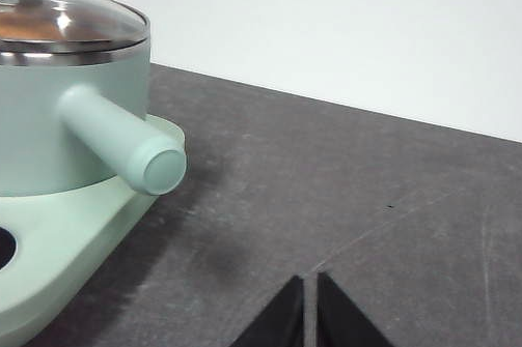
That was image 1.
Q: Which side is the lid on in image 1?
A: Left
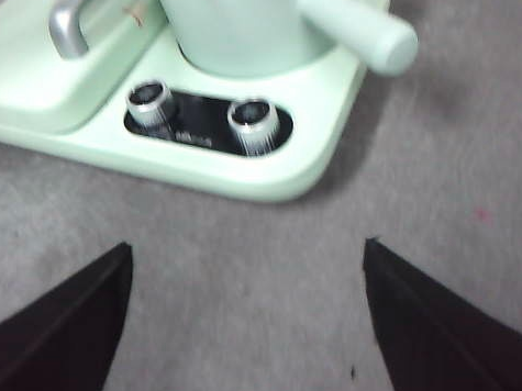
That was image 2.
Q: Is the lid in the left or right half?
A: Left
